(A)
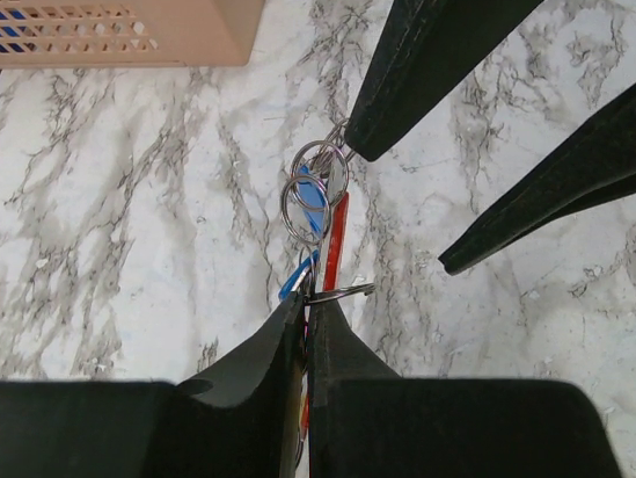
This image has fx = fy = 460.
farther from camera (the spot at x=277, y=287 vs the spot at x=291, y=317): spot at x=277, y=287
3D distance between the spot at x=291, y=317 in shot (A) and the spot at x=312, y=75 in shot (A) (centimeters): 34
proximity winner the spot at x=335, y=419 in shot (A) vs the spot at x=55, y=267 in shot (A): spot at x=335, y=419 in shot (A)
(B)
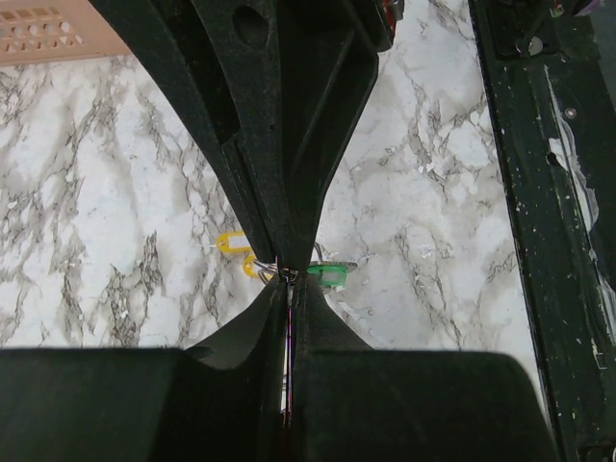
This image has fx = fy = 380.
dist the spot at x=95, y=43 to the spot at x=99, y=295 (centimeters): 33
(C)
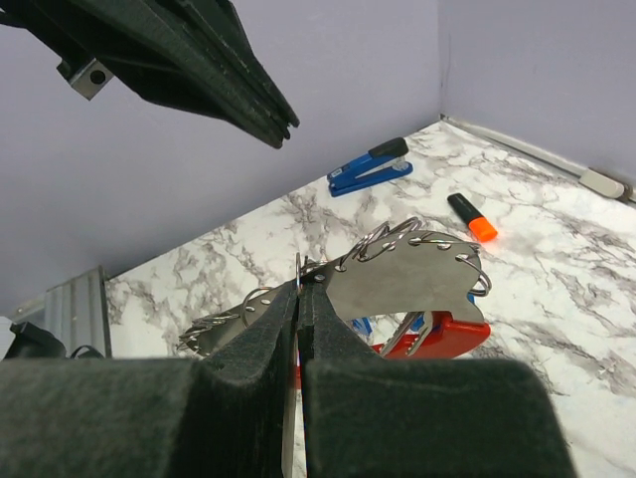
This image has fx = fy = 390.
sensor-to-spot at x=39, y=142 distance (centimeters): 54
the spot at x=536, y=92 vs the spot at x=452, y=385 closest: spot at x=452, y=385
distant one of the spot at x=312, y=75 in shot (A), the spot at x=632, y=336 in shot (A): spot at x=312, y=75 in shot (A)
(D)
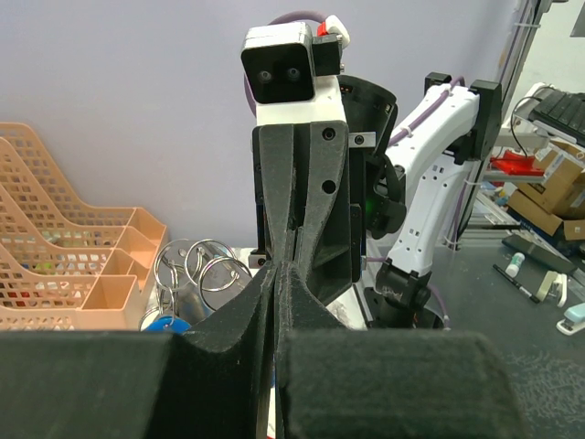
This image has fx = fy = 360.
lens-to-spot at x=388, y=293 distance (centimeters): 61
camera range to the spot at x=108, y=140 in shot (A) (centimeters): 44
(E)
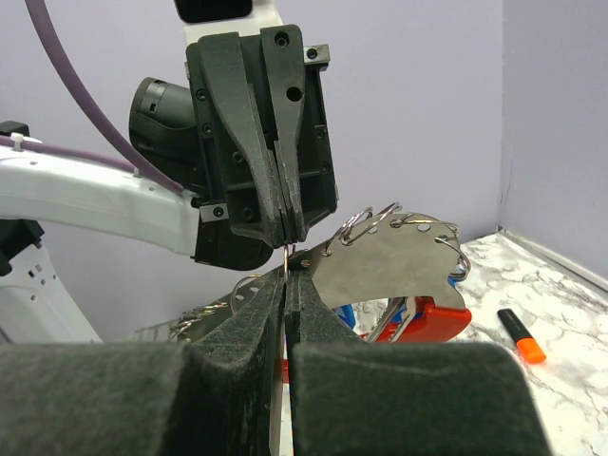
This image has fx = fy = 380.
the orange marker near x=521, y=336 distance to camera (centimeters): 55
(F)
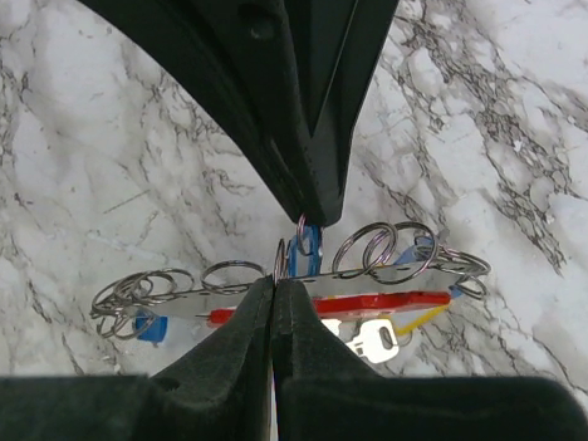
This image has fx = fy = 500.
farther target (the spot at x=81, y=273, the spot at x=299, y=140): spot at x=81, y=273
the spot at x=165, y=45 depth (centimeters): 11
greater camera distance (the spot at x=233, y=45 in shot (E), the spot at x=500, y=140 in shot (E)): spot at x=500, y=140 in shot (E)
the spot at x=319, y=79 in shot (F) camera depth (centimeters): 13
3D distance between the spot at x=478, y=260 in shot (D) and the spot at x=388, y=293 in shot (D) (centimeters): 42
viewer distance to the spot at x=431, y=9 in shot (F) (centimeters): 38
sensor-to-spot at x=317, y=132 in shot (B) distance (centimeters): 13
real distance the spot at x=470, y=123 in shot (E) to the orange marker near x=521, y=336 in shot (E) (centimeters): 42
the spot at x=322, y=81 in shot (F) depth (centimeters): 13
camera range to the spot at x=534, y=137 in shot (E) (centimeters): 70
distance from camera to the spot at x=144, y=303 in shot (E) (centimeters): 74
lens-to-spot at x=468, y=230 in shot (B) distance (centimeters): 38
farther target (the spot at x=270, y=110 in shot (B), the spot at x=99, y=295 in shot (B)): spot at x=99, y=295 in shot (B)
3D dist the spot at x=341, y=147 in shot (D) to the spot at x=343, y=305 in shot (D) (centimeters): 56
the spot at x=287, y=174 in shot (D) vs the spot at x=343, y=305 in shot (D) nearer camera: spot at x=287, y=174 in shot (D)
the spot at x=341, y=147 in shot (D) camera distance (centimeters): 20
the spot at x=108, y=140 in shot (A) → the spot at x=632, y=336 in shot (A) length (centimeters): 46
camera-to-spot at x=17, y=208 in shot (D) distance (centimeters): 61
